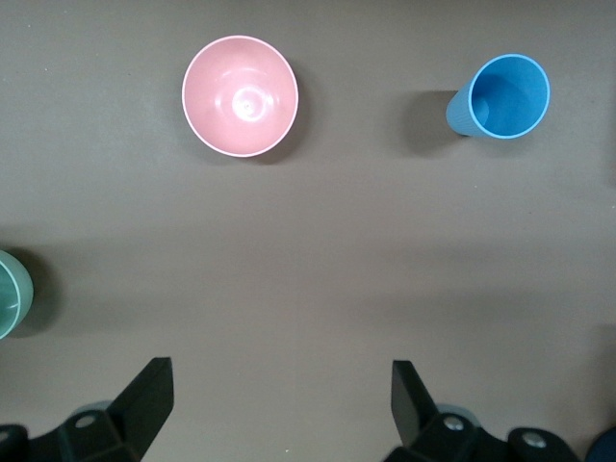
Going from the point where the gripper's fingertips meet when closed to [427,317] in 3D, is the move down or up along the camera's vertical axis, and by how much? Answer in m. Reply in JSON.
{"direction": "down", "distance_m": 0.059}

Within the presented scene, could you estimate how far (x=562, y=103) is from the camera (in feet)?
1.561

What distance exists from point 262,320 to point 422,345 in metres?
0.230

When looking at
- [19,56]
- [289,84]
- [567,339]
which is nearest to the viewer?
[289,84]

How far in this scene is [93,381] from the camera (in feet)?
1.786

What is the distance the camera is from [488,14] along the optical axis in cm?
46.1

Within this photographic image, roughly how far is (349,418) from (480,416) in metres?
0.193

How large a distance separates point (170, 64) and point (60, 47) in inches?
5.64

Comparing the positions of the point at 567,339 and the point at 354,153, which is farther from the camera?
the point at 567,339

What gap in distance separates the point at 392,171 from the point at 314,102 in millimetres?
136

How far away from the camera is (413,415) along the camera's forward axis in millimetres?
116

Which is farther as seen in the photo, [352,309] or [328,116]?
[352,309]

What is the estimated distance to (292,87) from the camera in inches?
17.24

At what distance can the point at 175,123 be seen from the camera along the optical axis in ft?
1.594

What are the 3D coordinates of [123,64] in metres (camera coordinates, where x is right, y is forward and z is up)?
(-0.240, 0.475, 0.217)

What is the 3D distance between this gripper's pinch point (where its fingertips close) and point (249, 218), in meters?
0.356

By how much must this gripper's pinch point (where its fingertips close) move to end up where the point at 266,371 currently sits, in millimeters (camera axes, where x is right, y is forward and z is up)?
(-53, 373, -141)

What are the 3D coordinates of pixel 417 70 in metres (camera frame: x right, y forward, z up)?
(0.136, 0.472, 0.206)

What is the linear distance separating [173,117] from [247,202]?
0.146 metres

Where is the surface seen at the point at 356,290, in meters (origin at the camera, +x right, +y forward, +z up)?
(0.064, 0.517, -0.080)

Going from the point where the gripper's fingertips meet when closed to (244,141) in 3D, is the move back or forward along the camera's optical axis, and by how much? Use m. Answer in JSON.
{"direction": "forward", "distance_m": 0.305}

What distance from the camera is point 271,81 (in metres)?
0.457

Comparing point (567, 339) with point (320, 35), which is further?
point (567, 339)

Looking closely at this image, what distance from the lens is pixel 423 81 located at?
47.4 cm

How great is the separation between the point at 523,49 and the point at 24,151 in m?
0.663

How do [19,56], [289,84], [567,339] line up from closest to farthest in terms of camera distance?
[289,84]
[19,56]
[567,339]

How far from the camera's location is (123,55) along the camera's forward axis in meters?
0.473
